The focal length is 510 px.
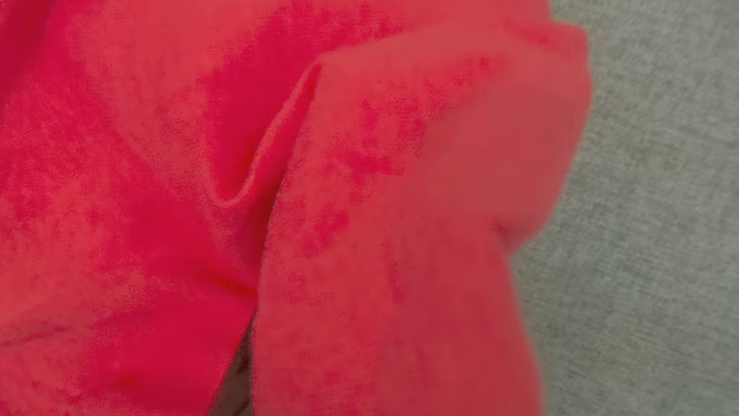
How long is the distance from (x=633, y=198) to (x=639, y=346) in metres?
0.03

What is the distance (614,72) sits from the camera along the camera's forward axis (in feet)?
0.34

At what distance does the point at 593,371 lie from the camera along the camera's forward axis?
0.12 meters

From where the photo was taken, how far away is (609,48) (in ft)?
0.34

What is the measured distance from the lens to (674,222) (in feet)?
0.36

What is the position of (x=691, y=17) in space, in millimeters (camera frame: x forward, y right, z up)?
(100, 55, 33)

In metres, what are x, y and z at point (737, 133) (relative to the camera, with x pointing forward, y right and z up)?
(0.104, 0.066, 0.013)

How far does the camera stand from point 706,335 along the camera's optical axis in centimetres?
11.1

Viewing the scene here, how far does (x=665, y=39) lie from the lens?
0.332 feet

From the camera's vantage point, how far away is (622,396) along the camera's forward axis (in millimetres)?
115

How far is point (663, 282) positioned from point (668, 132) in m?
0.03

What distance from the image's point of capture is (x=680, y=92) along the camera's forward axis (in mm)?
103

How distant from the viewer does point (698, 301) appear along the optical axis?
0.363 feet

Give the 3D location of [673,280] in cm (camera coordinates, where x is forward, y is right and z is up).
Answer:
(11.1, 6.0, -1.5)
